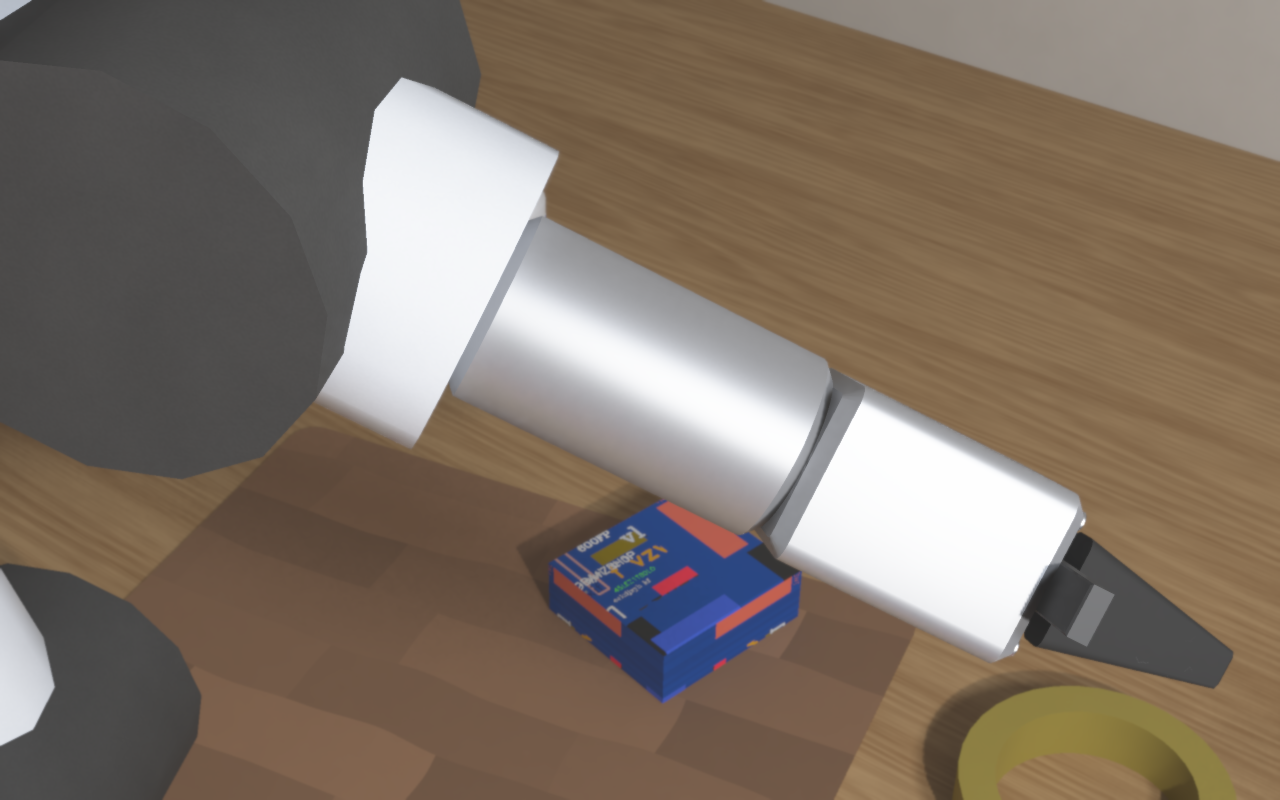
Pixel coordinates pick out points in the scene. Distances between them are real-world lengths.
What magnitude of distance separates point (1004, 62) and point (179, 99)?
3.108 ft

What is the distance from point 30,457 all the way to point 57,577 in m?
0.312

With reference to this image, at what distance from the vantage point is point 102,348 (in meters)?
0.364

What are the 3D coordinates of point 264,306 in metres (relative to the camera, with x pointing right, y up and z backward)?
(-0.073, 0.018, -0.349)

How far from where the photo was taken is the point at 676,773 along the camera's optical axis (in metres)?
0.709

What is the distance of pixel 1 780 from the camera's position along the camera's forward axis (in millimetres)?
518

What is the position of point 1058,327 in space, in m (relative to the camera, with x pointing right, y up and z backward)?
(0.226, 0.039, -0.965)

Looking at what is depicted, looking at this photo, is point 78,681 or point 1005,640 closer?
point 1005,640

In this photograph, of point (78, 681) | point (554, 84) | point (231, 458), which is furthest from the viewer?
point (554, 84)

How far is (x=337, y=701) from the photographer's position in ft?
2.423

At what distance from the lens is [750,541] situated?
2.551 feet

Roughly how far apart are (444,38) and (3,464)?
0.536m

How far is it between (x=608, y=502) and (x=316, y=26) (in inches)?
19.54

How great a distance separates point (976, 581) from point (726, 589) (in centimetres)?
36.2

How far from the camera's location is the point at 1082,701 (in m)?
0.712

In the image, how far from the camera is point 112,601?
57.7 centimetres

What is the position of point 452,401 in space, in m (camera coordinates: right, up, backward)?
(-0.095, -0.001, -0.907)

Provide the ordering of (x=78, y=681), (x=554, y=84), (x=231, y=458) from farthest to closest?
1. (x=554, y=84)
2. (x=78, y=681)
3. (x=231, y=458)

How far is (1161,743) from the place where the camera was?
697mm

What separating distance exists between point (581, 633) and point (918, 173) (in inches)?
17.79

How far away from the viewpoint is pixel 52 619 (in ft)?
1.845

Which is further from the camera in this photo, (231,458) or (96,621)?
(96,621)
